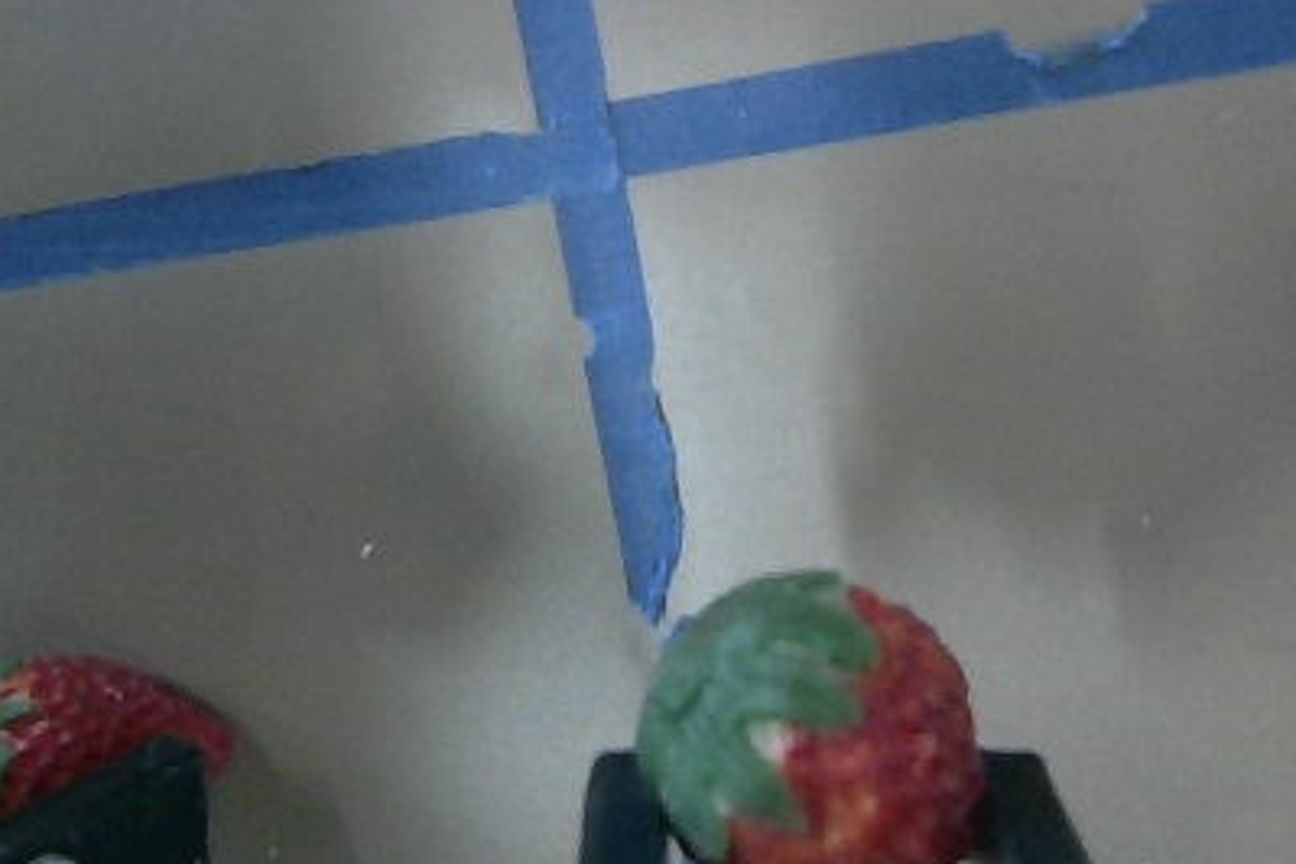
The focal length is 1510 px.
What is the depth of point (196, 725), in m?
0.211
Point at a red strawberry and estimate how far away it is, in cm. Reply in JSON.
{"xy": [810, 755], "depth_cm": 13.4}
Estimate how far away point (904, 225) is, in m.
0.185
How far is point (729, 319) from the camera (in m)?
0.191
